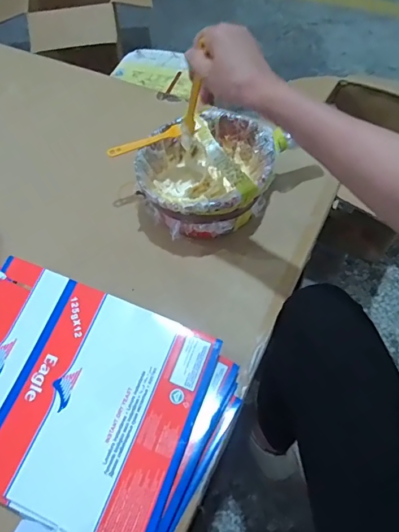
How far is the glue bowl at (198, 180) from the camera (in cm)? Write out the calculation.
Endpoints: (134, 172), (274, 172)
True size: about 21.1 cm
Size in the image = 274 - 134 = 140 px
Focal length: about 410 px
Depth = focal length * true size / size in the image = 410 * 21.1 / 140 = 61.8 cm
